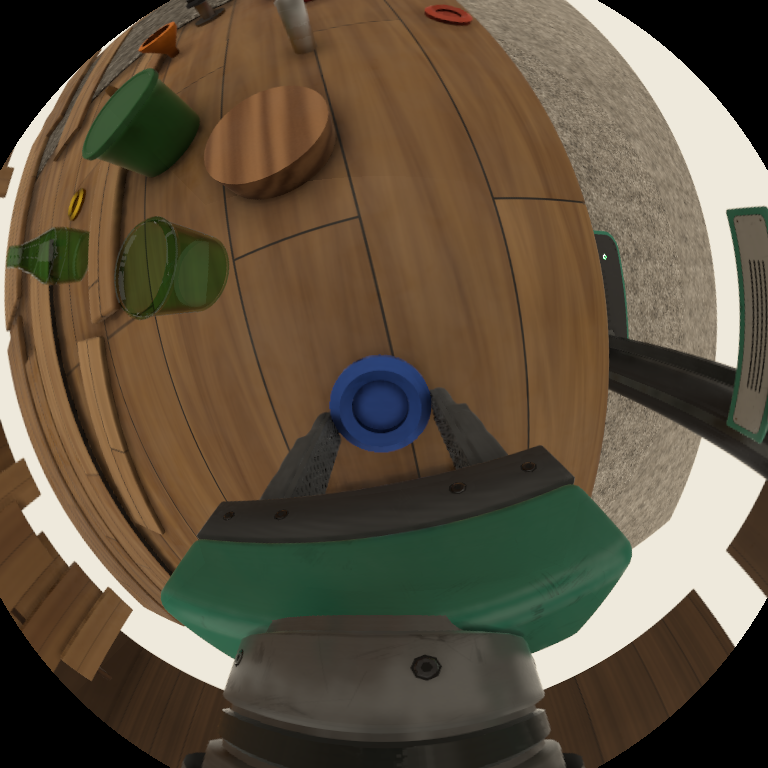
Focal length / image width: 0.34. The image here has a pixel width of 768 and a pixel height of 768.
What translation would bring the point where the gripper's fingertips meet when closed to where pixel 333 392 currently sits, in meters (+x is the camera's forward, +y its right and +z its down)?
(-0.014, -0.033, -0.017)

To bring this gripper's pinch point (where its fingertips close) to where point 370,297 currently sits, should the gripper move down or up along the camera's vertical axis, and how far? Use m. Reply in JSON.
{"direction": "up", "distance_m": 0.093}

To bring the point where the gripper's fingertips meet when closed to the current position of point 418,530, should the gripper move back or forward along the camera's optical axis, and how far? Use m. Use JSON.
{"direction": "back", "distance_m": 0.131}

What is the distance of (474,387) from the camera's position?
228mm

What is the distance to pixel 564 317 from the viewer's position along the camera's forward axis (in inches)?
8.21

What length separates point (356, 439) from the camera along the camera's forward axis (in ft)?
0.574

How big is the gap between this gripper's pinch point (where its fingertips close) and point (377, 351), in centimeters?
6.1

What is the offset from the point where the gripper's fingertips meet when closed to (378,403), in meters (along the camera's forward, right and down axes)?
(-0.005, -0.004, -0.009)

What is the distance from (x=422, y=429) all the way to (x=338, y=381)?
2.56 inches

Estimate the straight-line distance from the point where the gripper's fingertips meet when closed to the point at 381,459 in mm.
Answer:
81

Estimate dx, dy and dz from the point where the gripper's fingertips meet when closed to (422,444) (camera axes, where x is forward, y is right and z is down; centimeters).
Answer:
(5.9, 3.6, 3.4)

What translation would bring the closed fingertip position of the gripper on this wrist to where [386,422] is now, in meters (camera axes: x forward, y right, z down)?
(-0.001, 0.002, 0.004)

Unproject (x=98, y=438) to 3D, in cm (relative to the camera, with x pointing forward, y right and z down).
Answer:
(24.2, -46.4, 8.9)

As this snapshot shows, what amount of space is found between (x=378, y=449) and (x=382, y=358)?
0.207 ft

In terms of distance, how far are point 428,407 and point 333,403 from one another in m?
0.063

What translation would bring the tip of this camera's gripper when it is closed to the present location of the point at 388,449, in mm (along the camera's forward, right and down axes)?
(-4, 3, 23)

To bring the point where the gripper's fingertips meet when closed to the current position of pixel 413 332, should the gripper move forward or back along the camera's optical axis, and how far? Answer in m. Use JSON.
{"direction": "forward", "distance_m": 0.031}

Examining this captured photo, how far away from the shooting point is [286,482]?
0.335 ft

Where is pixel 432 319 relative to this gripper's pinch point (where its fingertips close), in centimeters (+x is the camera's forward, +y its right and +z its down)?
(2.8, 4.0, -7.6)

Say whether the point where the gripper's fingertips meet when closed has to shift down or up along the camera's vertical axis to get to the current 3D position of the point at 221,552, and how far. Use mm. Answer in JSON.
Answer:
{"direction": "down", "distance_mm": 22}
